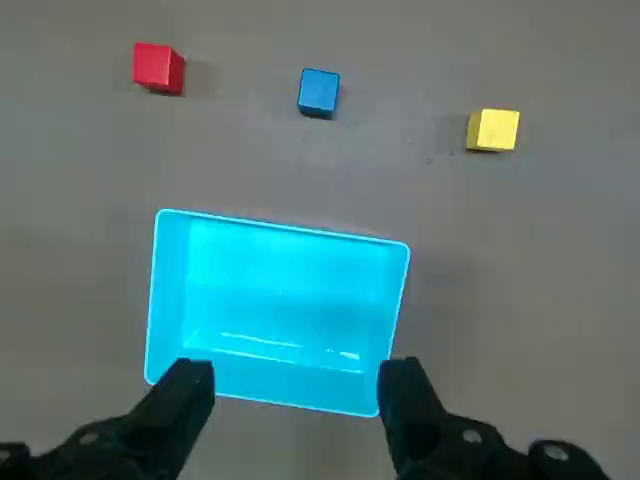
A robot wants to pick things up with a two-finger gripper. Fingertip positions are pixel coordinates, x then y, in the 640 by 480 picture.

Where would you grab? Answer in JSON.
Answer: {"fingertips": [[293, 91], [344, 100]]}

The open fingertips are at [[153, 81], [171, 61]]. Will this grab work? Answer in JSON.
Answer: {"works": false, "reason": "too_narrow"}

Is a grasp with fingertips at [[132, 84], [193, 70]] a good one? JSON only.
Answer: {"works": true}

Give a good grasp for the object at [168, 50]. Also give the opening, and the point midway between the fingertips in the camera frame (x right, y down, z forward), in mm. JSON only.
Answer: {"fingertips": [[140, 92], [184, 49]], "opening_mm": 86, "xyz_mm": [-222, -239, 530]}

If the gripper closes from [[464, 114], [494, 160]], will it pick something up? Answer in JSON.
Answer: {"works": true}

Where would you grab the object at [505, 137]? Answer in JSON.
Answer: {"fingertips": [[457, 138], [518, 127]]}

